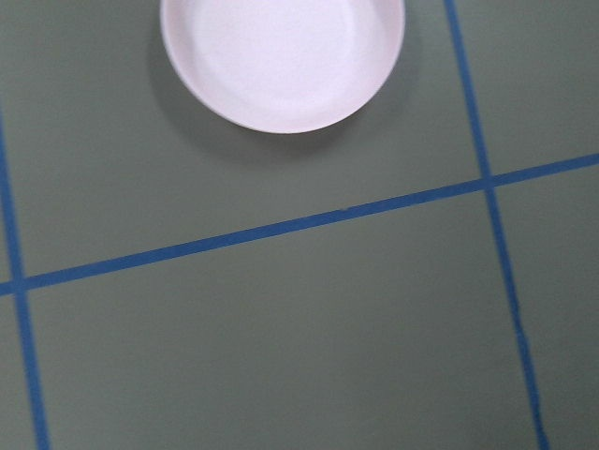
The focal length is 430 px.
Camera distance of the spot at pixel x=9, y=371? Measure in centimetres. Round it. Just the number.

34

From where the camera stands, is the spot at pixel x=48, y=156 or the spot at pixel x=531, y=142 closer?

spot at pixel x=48, y=156

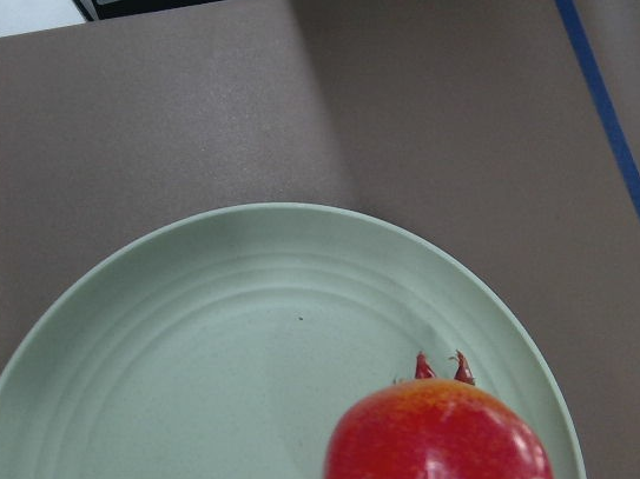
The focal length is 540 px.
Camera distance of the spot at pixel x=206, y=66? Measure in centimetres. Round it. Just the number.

28

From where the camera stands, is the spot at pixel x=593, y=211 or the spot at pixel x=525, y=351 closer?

spot at pixel x=525, y=351

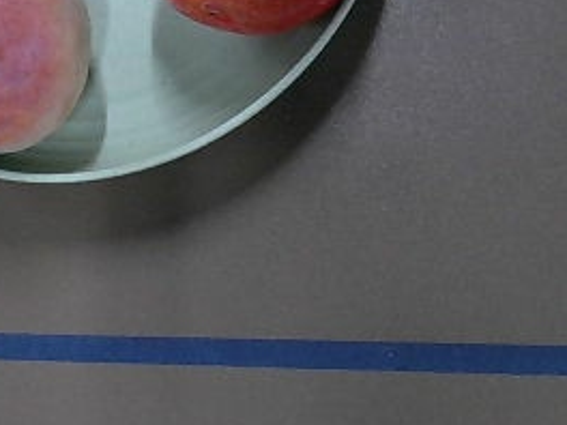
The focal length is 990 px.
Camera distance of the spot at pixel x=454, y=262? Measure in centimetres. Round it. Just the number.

35

